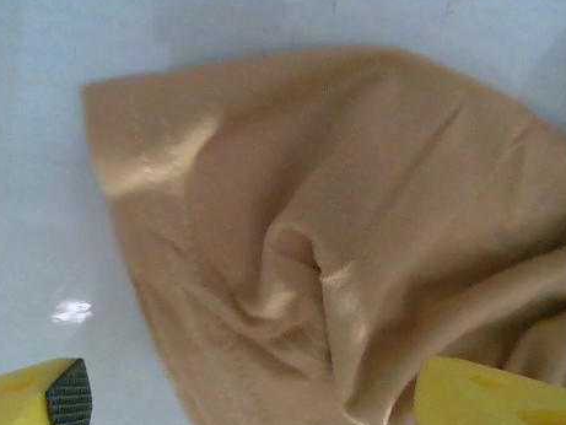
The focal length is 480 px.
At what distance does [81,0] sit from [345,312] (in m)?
0.101

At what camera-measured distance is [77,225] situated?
0.118 meters

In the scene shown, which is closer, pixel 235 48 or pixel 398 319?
pixel 235 48

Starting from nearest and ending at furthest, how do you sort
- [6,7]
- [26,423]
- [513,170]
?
[26,423]
[6,7]
[513,170]

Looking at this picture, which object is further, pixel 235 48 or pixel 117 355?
pixel 117 355

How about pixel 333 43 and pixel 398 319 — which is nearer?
pixel 333 43

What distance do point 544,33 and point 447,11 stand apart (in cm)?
2.4

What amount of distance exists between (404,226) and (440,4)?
5.4cm

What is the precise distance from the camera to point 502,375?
0.084 meters

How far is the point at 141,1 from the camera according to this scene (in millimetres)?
102

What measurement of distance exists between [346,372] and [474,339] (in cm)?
3.5

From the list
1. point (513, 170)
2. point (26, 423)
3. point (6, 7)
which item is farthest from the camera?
point (513, 170)

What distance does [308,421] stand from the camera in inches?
5.62

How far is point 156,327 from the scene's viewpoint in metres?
0.130

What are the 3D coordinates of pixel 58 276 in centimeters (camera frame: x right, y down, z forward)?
(-5.9, 1.7, 12.2)

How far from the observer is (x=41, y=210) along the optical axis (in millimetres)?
115

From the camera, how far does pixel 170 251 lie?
123mm

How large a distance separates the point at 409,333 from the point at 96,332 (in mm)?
85

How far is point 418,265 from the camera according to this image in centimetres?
13.2

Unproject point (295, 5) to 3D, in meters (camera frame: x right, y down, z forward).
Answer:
(0.003, -0.046, 0.106)

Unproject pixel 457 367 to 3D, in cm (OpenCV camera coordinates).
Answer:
(3.0, 2.7, 8.6)

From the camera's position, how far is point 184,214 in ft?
0.393
